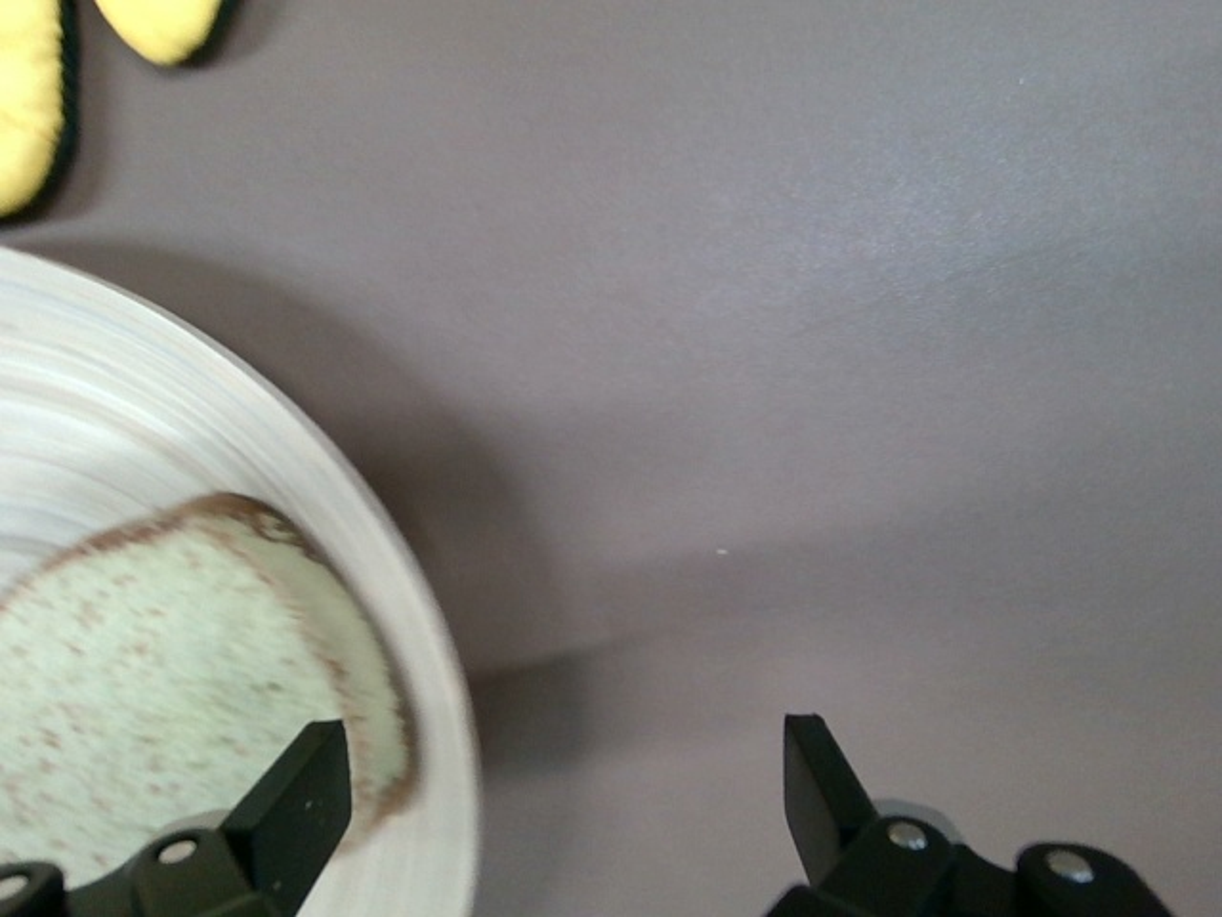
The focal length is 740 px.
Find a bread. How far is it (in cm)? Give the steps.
Location: (172, 648)
Endpoints: (158, 516), (206, 810)
Size in pixels = sqrt((206 - 158)^2 + (810 - 516)^2) = 298 px
Physical size: about 8.0 cm
Depth = focal length * physical size / size in pixels = 740 * 8.0 / 298 = 19.9 cm
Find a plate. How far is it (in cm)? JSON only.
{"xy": [134, 415], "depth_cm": 19.1}
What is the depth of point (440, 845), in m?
0.204
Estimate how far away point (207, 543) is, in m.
0.182
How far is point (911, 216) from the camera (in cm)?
21.1
